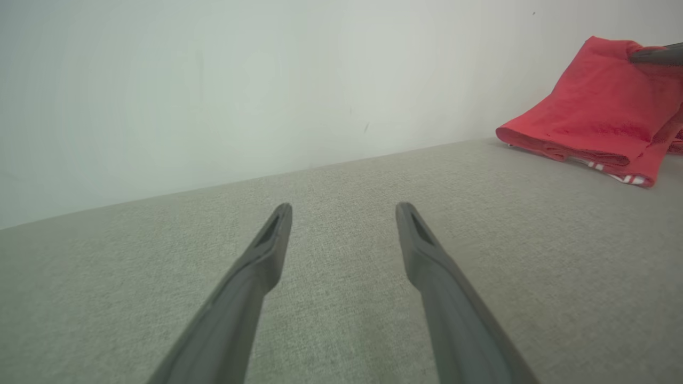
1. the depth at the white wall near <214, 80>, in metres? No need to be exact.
Roughly 0.41 m.
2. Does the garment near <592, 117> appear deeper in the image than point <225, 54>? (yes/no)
no
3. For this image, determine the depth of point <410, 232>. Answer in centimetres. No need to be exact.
9 cm from the camera.
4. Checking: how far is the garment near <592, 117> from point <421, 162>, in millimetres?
That's roughly 242 mm.
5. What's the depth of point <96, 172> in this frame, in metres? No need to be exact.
The camera is 0.41 m from point <96, 172>.
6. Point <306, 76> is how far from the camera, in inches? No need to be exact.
About 18 in from the camera.
